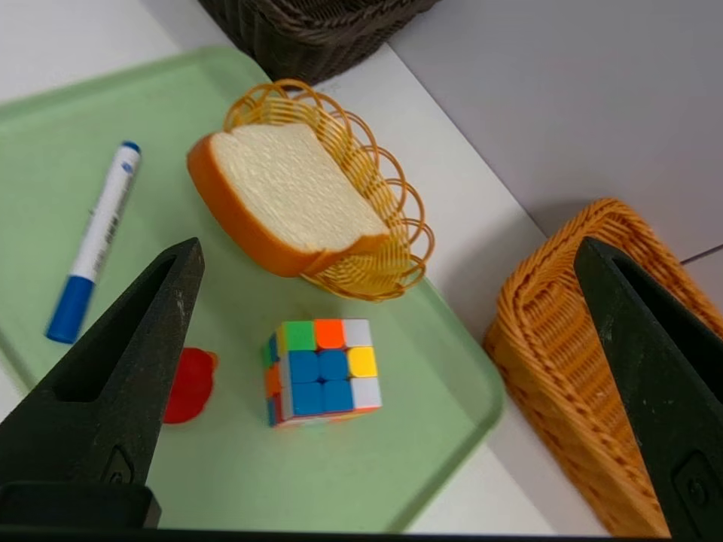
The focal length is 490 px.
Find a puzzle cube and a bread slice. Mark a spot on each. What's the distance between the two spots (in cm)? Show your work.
Puzzle cube: at (322, 388), depth ≈ 27.9 cm
Bread slice: at (289, 208), depth ≈ 28.6 cm
Difference across the image ≈ 10.6 cm
Depth difference = 28.6 - 27.9 = 0.7 cm
Distance = sqrt(difference across the image^2 + depth difference^2) = sqrt(10.6^2 + 0.7^2) = 10.6 cm
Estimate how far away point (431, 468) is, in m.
0.344
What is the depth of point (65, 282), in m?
0.292
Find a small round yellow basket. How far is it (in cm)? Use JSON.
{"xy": [376, 275], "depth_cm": 36.3}
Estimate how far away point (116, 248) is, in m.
0.320
